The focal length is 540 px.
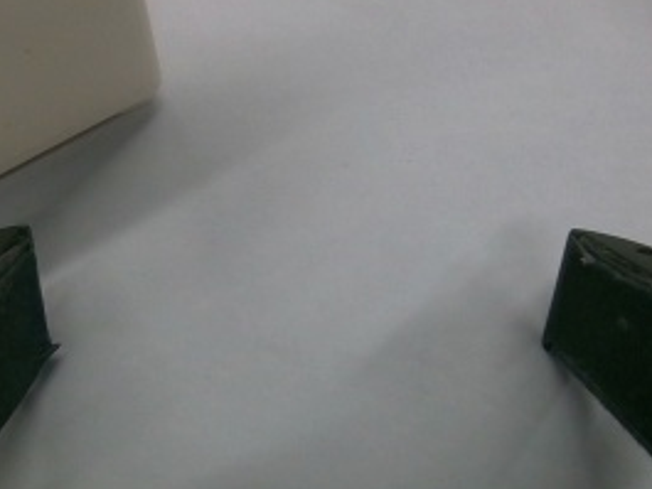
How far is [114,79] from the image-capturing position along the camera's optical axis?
0.104 m

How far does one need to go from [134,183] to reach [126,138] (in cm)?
1.2

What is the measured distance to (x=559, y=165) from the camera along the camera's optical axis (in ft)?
0.362

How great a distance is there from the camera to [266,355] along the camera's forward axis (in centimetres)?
8.6

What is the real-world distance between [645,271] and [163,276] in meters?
0.072

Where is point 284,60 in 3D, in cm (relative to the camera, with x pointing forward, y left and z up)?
(12.7, 1.0, 4.3)

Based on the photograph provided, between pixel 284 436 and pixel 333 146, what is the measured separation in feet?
0.180

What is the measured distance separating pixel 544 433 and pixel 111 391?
6.8 centimetres

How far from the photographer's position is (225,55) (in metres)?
0.125

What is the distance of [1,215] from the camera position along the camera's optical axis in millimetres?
90

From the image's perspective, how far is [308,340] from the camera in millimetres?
88

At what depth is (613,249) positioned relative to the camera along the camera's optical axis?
0.270 feet

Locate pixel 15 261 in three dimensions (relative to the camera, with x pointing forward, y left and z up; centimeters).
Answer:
(7.4, 4.6, -0.2)

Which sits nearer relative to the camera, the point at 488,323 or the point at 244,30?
the point at 488,323

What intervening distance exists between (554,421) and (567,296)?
0.066 feet

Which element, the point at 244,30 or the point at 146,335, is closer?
the point at 146,335

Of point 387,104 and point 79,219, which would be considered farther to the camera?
point 387,104

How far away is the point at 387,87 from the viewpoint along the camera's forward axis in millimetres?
115

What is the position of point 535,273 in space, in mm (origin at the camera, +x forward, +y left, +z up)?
(99, -36, -5)

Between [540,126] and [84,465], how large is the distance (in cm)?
10.5

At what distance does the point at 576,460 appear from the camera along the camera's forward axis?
0.281ft
